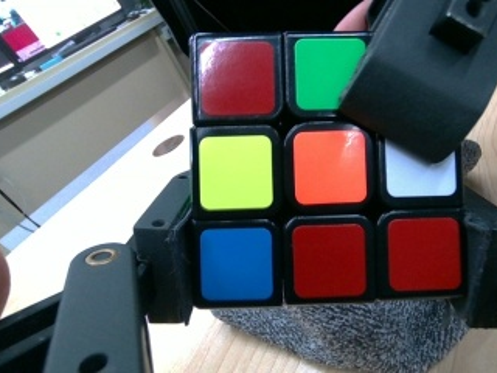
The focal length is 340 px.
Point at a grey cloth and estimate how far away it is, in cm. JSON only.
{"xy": [351, 334], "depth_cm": 14.6}
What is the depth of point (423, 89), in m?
0.062
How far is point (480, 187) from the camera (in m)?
0.209
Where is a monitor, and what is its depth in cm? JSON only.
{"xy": [17, 24], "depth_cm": 157.1}
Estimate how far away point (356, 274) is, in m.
0.074
